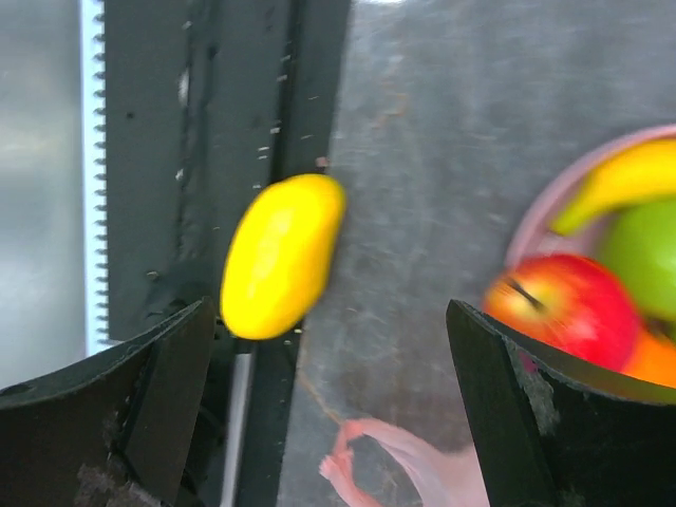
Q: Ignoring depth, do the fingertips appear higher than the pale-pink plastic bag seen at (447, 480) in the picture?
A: Yes.
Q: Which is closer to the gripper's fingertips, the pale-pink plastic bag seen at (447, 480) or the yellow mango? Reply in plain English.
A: The yellow mango — that one's closer.
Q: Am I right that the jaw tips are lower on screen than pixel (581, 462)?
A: No.
